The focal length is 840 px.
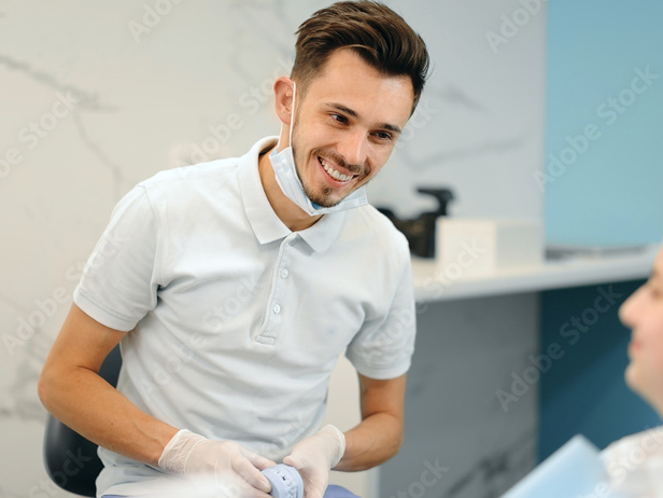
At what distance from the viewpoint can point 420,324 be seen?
7.71 feet

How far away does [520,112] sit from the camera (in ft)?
8.57

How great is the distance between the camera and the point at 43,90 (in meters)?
1.70

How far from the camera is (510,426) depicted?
8.86 feet

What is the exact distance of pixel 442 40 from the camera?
2374 mm

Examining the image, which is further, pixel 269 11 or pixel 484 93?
pixel 484 93

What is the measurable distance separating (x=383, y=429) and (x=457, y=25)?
1.43 metres

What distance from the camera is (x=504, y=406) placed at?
267 cm

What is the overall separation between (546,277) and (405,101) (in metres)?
0.83

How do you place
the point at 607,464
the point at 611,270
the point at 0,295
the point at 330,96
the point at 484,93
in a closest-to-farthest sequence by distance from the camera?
the point at 607,464, the point at 330,96, the point at 0,295, the point at 611,270, the point at 484,93

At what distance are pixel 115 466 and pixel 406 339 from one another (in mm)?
502

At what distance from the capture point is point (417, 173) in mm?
2367

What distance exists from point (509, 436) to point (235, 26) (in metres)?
1.56

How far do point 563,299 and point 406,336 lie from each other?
1.39 m

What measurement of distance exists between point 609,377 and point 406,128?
1.00m

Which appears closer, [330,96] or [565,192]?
[330,96]

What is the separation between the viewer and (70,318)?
122cm

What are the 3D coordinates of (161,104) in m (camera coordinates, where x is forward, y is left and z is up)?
(1.86, 0.38, 0.32)

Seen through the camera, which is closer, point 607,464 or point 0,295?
point 607,464

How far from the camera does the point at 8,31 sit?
165cm

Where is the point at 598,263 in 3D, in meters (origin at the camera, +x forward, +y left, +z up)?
(2.09, -0.66, -0.04)

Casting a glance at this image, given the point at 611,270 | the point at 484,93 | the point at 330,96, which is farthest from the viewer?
the point at 484,93

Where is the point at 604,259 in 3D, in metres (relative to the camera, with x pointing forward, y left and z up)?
(2.19, -0.70, -0.03)
